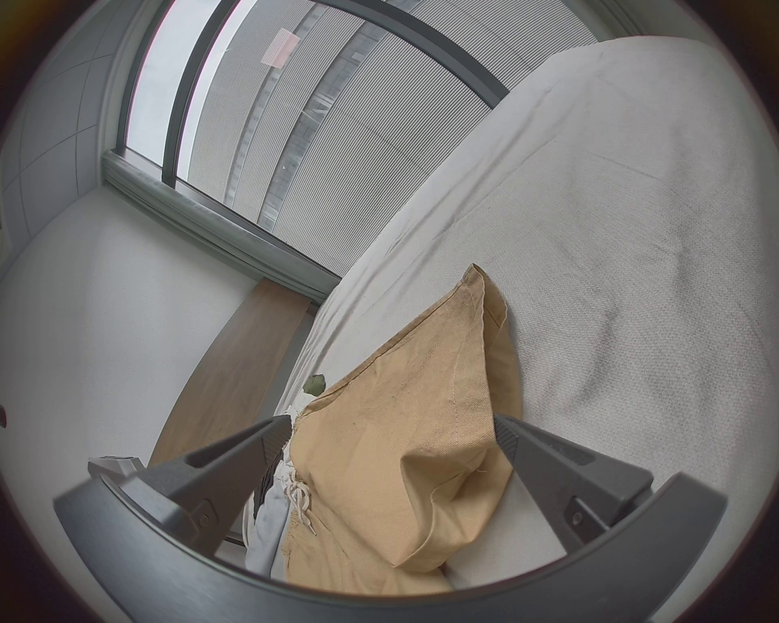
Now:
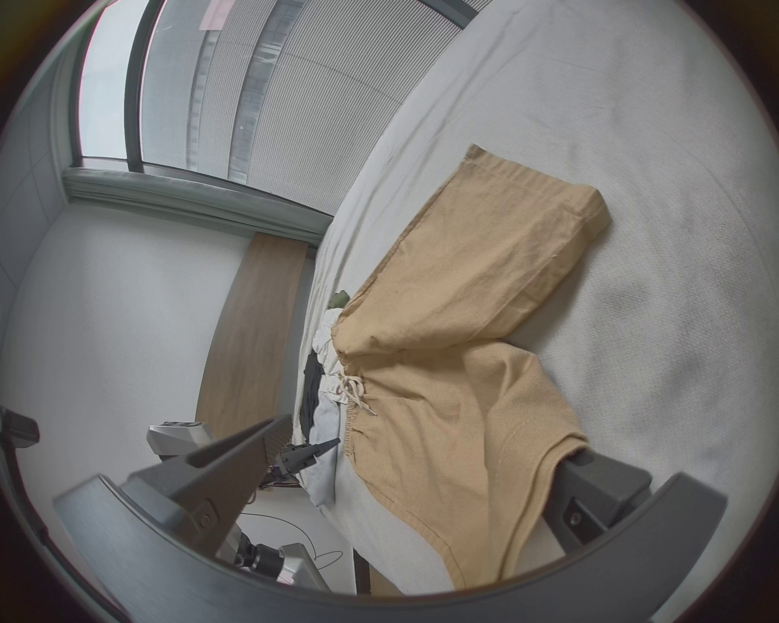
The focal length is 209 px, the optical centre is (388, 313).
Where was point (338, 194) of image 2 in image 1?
[352, 256]
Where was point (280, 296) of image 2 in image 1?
[270, 348]
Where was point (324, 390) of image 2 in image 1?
[279, 477]
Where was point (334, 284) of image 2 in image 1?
[317, 361]
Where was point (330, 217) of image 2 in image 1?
[338, 279]
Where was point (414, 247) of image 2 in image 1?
[386, 374]
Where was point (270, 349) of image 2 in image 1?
[246, 401]
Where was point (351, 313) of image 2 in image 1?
[318, 409]
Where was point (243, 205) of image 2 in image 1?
[255, 249]
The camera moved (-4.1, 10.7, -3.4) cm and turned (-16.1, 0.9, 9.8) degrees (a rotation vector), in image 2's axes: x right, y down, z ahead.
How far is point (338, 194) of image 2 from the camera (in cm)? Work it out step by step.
In image 1: (352, 256)
Lens distortion: too large to triangulate
Depth by eye ≈ 121.7 cm
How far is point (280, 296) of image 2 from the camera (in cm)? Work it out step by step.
In image 1: (270, 348)
Lens distortion: too large to triangulate
Depth by eye ≈ 116.7 cm
